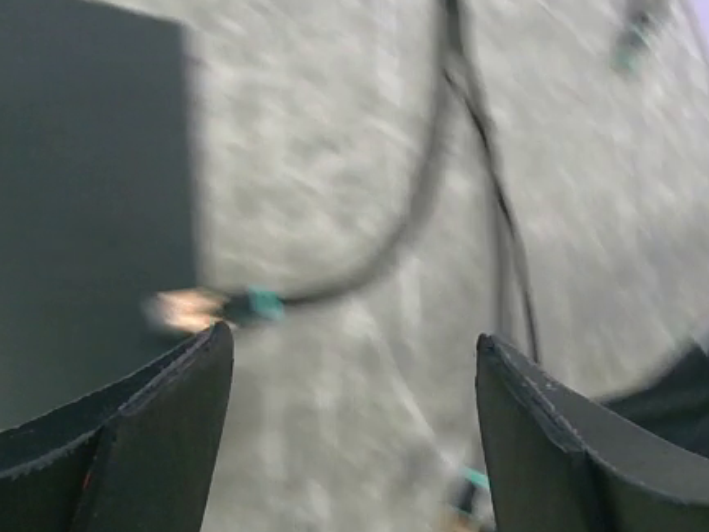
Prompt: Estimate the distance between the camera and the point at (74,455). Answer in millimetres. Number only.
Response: 78

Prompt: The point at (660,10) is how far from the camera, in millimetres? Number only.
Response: 584

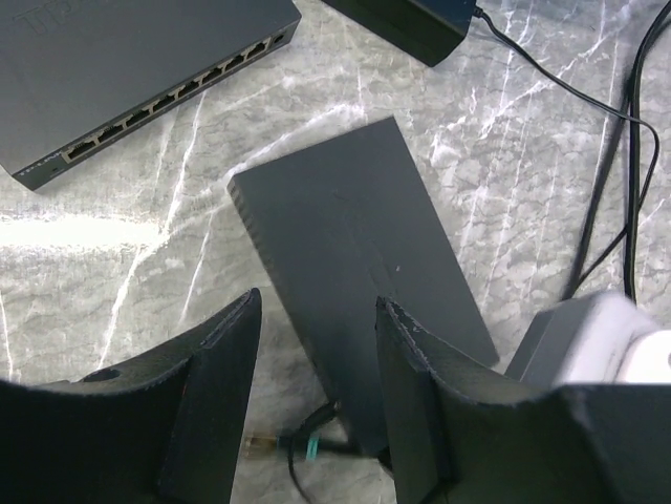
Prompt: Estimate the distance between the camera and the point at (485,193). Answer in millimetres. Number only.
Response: 284

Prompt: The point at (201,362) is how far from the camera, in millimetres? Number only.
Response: 85

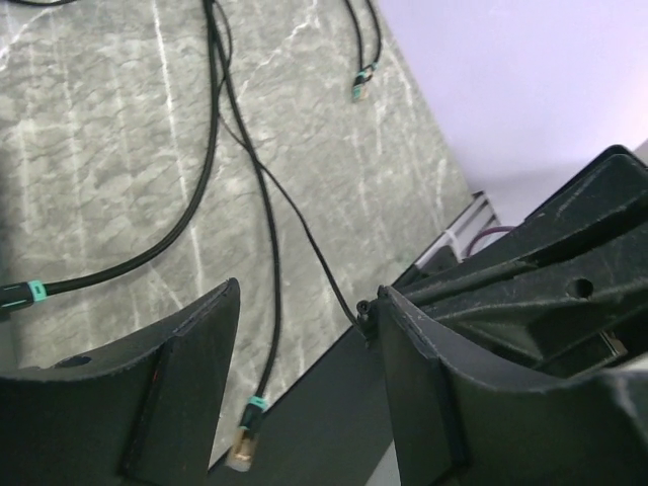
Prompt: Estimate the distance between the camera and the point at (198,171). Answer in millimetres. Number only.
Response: 332

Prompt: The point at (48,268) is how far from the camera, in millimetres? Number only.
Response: 244

